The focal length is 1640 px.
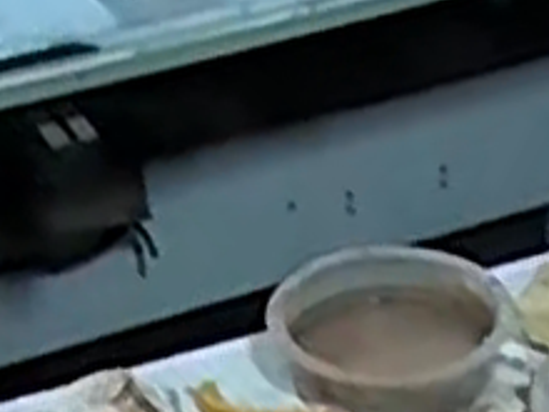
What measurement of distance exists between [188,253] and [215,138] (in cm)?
12.3

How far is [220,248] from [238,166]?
0.290 feet

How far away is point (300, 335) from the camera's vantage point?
3.011 ft

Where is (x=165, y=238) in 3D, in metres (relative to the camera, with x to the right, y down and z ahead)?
(-0.111, 0.033, 1.687)

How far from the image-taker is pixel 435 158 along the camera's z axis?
6.254 ft

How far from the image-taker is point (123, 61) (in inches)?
48.67

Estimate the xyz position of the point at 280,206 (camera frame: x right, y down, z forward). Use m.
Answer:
(0.006, 0.000, 1.757)

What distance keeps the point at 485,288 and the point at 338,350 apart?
0.315 ft

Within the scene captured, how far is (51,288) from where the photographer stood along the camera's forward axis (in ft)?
5.644

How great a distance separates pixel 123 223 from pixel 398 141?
357 millimetres

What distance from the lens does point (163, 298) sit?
1.732 meters

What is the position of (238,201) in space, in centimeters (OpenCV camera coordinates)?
(-3.8, -0.5, 172.5)

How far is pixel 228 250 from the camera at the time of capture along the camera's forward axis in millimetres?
1728

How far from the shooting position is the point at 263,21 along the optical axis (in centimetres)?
126.5

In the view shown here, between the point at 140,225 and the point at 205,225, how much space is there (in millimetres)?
70

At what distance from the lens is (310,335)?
3.020 feet

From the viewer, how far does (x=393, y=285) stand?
0.937 metres
